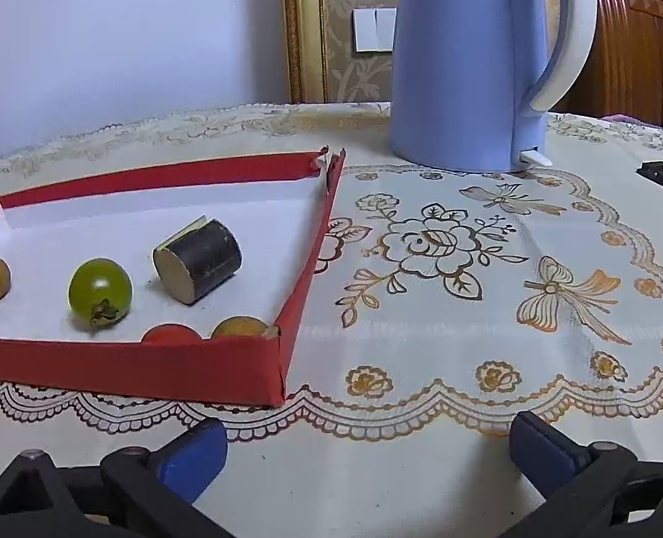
farther from viewpoint the blue kettle at <473, 39> vs the red tray at <117, 361>: the blue kettle
which nearer point <530, 529> or point <140, 439>: point <530, 529>
estimated depth of point <550, 220>: 281 mm
the blue kettle at <473, 39> ↔ point <133, 132> distance: 488 mm
depth at point <480, 280>: 227 mm
